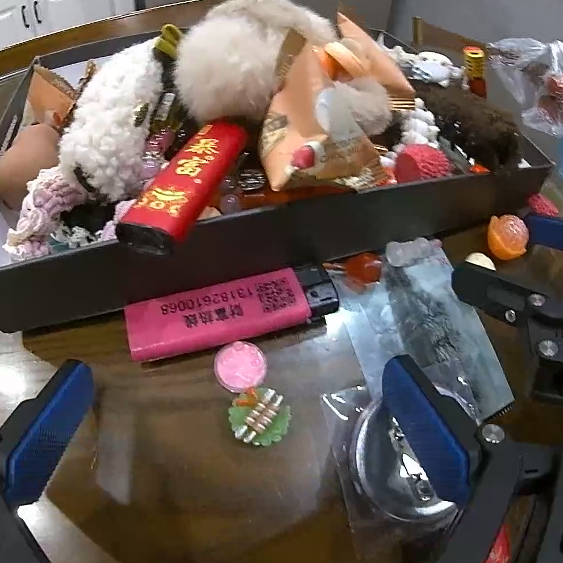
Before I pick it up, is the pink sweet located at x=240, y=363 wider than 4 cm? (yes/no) No
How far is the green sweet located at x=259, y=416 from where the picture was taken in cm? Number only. 10.4
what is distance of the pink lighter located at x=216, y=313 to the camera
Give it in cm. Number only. 12.3
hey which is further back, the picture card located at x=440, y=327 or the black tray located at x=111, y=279 picture card
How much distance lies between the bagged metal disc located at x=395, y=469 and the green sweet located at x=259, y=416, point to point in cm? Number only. 5.1
